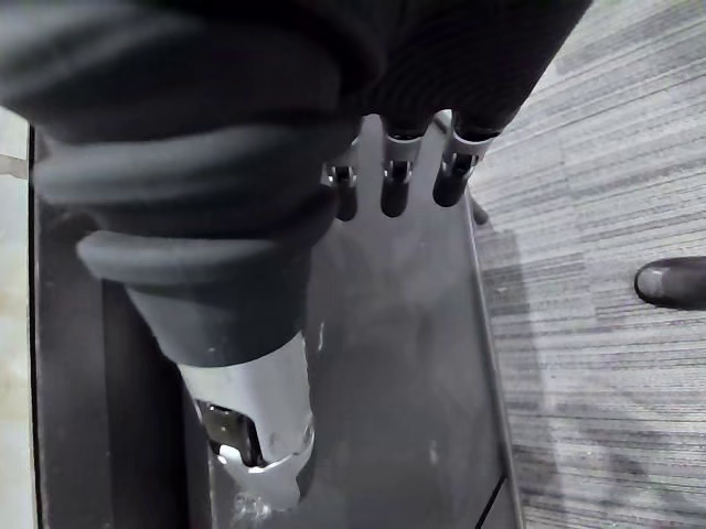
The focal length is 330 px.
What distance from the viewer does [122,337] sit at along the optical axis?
9.0 centimetres

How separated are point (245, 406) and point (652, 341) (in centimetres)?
63.6

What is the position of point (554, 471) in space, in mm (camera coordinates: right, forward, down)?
(350, 549, 325)

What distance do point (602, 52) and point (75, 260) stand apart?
75.6cm

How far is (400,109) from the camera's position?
8.8 centimetres

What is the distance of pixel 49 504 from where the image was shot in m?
0.074

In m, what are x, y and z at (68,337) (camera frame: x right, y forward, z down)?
(-0.068, 0.082, 0.015)

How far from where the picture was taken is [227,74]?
0.039m

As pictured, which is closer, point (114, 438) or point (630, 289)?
point (114, 438)

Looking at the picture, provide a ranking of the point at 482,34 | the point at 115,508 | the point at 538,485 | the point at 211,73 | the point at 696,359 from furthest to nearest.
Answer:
the point at 538,485 → the point at 696,359 → the point at 115,508 → the point at 482,34 → the point at 211,73

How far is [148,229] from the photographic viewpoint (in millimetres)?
47

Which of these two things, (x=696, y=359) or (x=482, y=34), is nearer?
(x=482, y=34)

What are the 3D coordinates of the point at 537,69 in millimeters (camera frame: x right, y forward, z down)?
(44, 76, -47)

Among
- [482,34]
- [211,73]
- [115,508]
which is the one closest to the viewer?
[211,73]

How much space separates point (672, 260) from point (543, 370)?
244mm

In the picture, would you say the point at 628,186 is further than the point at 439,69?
Yes

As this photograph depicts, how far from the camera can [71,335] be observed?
82 millimetres

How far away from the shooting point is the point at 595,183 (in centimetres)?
53.4

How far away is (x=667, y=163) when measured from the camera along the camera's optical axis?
0.482 meters

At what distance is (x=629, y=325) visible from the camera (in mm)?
500

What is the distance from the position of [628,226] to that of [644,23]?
1.047 feet

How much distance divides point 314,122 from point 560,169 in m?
0.654

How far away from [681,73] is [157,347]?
0.741 m
